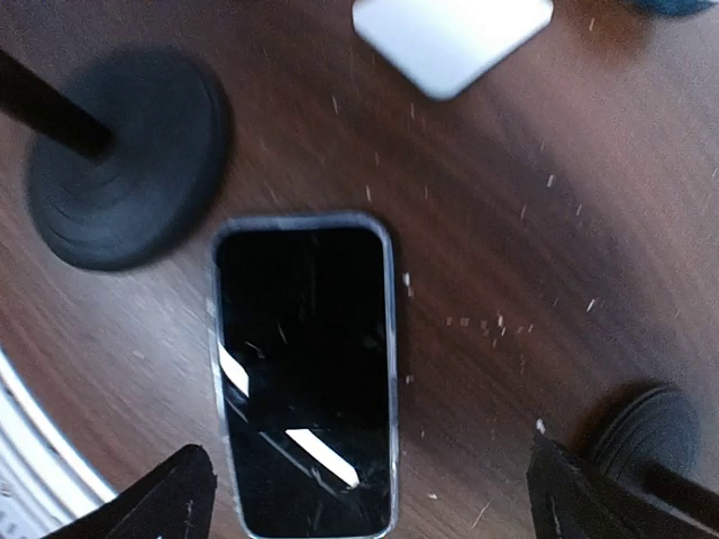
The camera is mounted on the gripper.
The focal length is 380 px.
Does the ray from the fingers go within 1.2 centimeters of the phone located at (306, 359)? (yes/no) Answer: No.
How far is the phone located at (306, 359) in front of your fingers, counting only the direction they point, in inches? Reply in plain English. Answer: Only counting the approach direction, the phone located at (306, 359) is forward of the fingertip plane by 2.5 inches.
